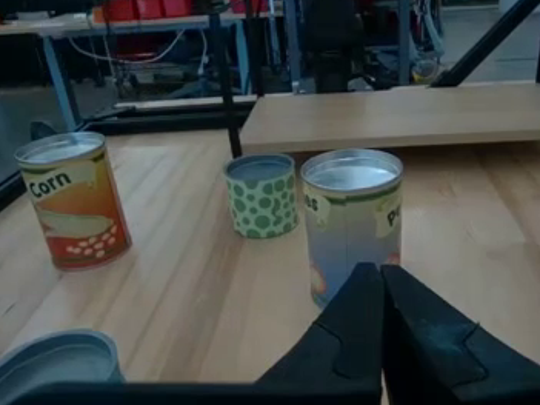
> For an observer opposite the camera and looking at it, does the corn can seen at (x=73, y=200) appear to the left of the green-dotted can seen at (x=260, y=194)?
no
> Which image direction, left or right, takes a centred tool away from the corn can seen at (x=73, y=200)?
right
